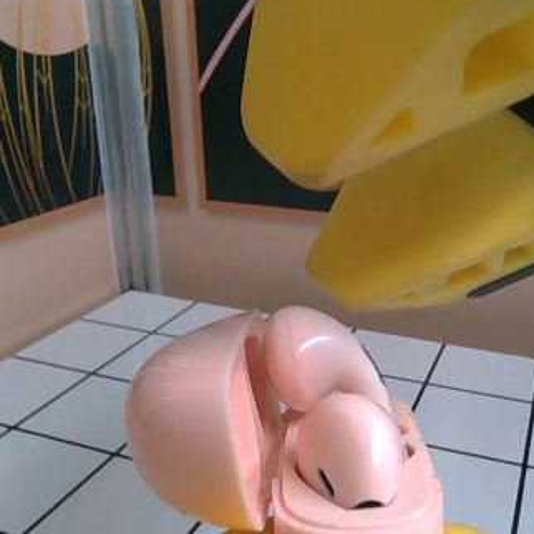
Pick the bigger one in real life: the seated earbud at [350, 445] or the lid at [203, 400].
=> The lid
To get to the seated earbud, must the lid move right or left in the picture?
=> Right
